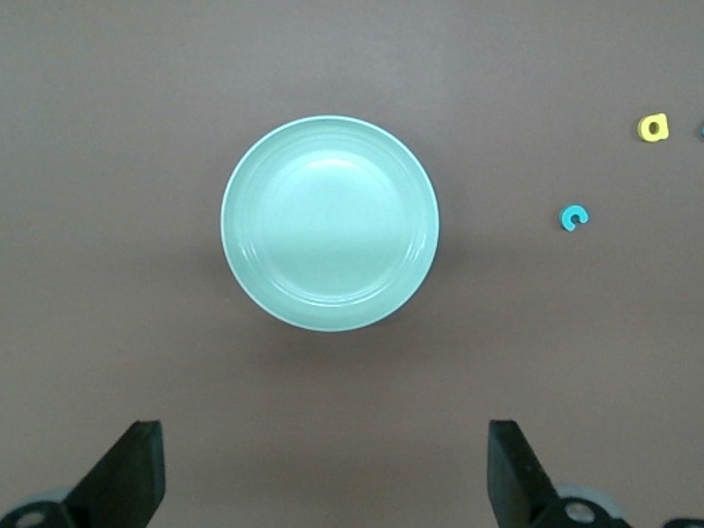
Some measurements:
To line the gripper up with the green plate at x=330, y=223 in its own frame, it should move 0.8 inches to the left and 1.3 inches up.
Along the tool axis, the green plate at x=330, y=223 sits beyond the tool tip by 14.1 inches.
